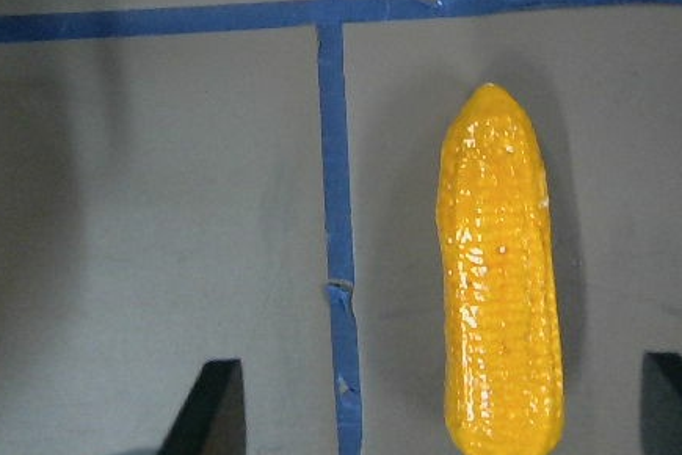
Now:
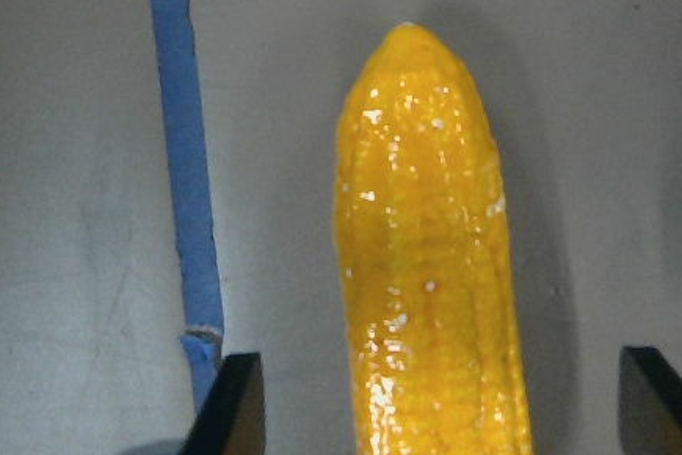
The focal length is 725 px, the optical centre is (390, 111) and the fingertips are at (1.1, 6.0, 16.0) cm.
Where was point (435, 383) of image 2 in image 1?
[503, 310]
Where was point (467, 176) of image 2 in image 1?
[527, 182]
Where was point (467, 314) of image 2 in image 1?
[524, 269]
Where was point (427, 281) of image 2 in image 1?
[500, 246]
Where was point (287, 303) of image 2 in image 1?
[397, 266]
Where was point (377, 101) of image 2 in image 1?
[472, 133]
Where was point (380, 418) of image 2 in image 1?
[467, 330]
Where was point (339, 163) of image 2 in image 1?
[444, 172]
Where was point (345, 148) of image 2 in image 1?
[449, 162]
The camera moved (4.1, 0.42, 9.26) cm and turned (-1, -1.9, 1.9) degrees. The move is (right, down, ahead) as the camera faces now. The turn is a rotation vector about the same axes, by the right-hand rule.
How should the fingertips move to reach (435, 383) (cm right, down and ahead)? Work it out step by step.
Match in image 1: (503, 310)
Lens distortion: small
With the camera's turn undone = (503, 310) rotated by (1, 1.9, -1.9) degrees = (534, 293)
Shift in x = 534 - 435 = 99 px
Pixels from centre = 534 - 390 = 144 px
Depth = (focal length × move right - pixels from centre × move ahead) / shift = (725 × 4.1 - 144 × 9.26) / 99 = (2972.5 - 1333.44) / 99 = 1639.06 / 99 = 16.6 cm
Right of the camera = (x - centre x) × depth / focal length = (435 - 390) × 16.6 / 725 = 1.0 cm
Down from the camera = (y - centre y) × depth / focal length = (383 - 111) × 16.6 / 725 = 6.2 cm
Offset = (right, down, depth) - fingertips = (1.0, 6.2, 16.6) - (1.1, 6.0, 16.0) = (-0.1, 0.2, 0.6) cm
Between the fingers? maybe
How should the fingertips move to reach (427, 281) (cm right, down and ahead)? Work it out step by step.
Match in image 1: (500, 246)
Lens distortion: small
With the camera's turn undone = (500, 246) rotated by (1, 1.9, -1.9) degrees = (529, 230)
Shift in x = 529 - 427 = 102 px
Pixels from centre = 529 - 390 = 139 px
Depth = (focal length × move right - pixels from centre × move ahead) / shift = (725 × 4.1 - 139 × 9.26) / 102 = (2972.5 - 1287.14) / 102 = 1685.36 / 102 = 16.5 cm
Right of the camera = (x - centre x) × depth / focal length = (427 - 390) × 16.5 / 725 = 0.8 cm
Down from the camera = (y - centre y) × depth / focal length = (281 - 111) × 16.5 / 725 = 3.9 cm
Offset = (right, down, depth) - fingertips = (0.8, 3.9, 16.5) - (1.1, 6.0, 16.0) = (-0.3, -2.1, 0.5) cm
Between the fingers? no
